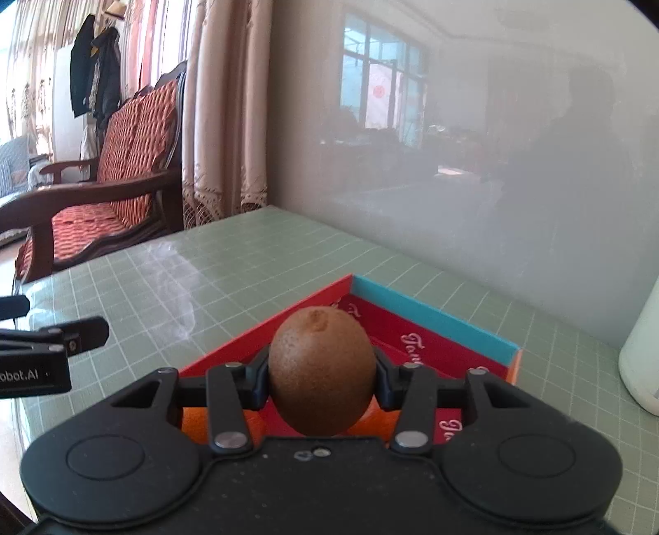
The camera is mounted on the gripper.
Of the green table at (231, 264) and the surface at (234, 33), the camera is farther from the surface at (234, 33).
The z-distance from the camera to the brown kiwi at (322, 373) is 9.3 centimetres.
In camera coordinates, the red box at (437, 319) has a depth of 24.0 centimetres.
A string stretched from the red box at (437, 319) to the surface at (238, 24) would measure 68.5 centimetres.
